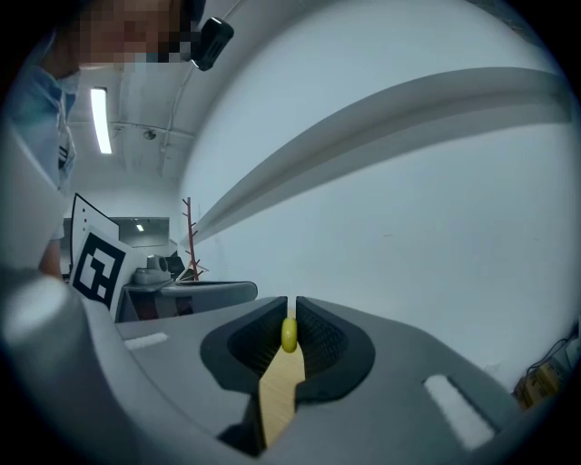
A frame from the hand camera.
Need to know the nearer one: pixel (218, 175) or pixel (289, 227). Pixel (289, 227)
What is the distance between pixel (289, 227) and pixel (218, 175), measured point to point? 0.691m
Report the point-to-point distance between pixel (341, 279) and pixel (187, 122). 2.724m
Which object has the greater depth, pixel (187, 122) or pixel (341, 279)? Pixel (187, 122)
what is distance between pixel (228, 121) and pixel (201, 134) 0.915m
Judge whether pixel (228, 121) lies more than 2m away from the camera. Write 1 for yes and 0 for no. 0
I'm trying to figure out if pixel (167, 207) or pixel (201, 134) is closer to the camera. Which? Pixel (201, 134)
